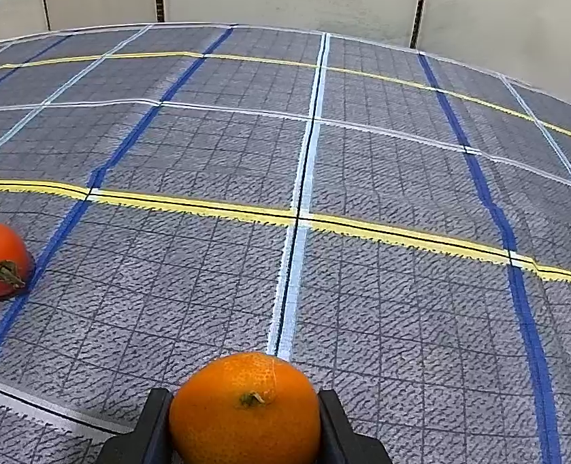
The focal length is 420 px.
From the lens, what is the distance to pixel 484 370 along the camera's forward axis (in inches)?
5.42

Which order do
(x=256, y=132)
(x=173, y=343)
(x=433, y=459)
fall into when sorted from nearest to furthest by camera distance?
(x=433, y=459)
(x=173, y=343)
(x=256, y=132)

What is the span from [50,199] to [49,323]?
81 millimetres

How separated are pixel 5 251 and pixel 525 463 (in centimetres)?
20.4

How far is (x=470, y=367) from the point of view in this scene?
0.138 meters

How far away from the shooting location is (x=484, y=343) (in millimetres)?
146

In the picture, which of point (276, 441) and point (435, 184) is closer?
point (276, 441)

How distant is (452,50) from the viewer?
27.29 inches

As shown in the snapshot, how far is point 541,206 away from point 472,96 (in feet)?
0.537

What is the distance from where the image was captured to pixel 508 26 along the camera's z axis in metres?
0.613

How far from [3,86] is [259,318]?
35.4 centimetres

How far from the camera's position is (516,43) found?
62.6 centimetres

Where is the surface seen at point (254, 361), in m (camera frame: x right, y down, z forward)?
(-0.008, 0.033, 0.102)

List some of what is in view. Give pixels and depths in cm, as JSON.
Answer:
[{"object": "tangerine", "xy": [245, 425], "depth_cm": 8.8}]

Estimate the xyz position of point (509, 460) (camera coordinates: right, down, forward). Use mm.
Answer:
(78, 72, 111)

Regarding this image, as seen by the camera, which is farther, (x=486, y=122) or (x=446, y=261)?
(x=486, y=122)

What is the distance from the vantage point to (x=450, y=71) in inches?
15.53

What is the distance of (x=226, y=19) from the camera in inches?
29.32
